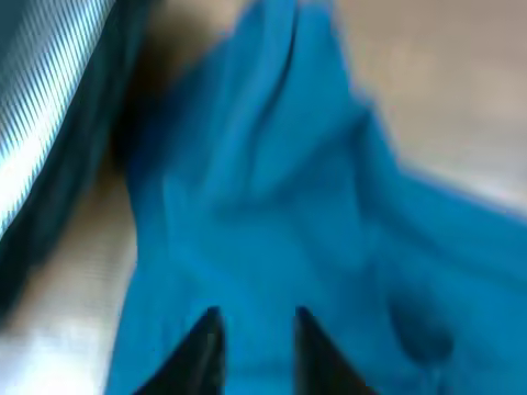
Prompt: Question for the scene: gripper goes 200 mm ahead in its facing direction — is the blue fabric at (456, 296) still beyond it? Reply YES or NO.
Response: NO

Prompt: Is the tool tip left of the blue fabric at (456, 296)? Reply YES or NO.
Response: YES

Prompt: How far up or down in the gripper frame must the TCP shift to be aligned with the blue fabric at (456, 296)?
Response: down 118 mm

